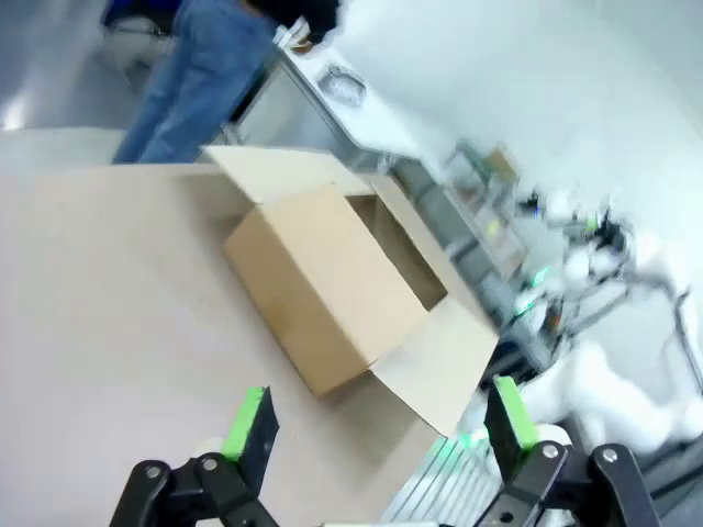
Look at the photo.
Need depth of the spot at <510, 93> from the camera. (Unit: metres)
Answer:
About 2.71 m
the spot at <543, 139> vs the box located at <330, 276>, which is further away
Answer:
The spot at <543, 139>
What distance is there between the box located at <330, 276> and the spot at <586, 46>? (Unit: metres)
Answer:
About 3.08 m
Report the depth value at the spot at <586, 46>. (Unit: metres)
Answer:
About 2.32 m
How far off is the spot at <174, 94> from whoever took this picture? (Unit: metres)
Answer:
About 1.23 m
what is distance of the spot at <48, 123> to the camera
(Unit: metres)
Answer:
About 1.28 m
